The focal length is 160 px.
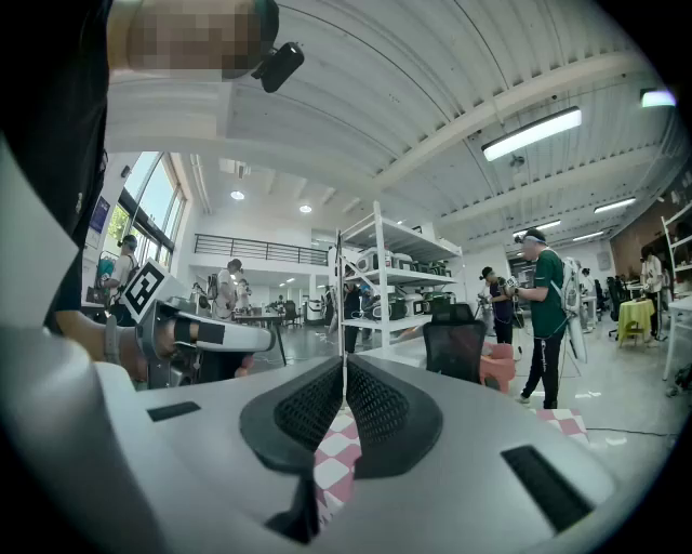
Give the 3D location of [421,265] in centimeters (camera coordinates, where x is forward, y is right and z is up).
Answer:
(185.2, 90.8, 12.5)

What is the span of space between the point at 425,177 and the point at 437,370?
249.3cm

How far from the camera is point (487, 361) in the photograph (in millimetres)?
1115

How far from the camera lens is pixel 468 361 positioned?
1019 mm

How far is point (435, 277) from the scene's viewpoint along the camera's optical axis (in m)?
1.650

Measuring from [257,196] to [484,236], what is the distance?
830.5cm

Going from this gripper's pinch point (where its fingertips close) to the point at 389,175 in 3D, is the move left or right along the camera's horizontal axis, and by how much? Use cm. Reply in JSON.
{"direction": "right", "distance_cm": 59.8}

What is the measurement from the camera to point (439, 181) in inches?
83.62

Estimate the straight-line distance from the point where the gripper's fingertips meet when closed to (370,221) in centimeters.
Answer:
140.8

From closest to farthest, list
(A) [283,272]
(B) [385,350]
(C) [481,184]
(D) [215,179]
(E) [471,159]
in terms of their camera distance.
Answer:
(B) [385,350]
(E) [471,159]
(C) [481,184]
(D) [215,179]
(A) [283,272]

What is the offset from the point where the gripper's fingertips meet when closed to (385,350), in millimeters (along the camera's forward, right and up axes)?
(992, 295, -480)

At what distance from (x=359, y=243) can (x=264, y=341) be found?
180.5cm

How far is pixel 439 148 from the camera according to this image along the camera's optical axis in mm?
1339

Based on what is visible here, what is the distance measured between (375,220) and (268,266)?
656.8 cm

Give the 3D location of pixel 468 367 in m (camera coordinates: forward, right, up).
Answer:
(1.004, 0.969, -0.719)

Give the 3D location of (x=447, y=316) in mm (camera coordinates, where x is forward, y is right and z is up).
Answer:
(1256, 877, -349)

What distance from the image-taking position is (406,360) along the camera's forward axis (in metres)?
1.338

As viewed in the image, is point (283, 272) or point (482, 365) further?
point (283, 272)

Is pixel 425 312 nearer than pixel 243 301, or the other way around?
pixel 425 312

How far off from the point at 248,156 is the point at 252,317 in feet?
6.847

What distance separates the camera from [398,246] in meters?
1.934

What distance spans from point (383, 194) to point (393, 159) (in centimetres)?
53.4

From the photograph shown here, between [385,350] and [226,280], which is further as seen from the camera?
[226,280]

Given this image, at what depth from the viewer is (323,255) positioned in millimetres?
7753

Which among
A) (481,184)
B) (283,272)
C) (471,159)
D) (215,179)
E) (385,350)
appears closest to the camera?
(385,350)

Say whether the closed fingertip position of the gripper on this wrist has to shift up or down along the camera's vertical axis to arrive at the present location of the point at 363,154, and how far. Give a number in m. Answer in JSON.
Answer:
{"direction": "up", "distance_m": 1.576}

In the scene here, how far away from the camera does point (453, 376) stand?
105.3cm
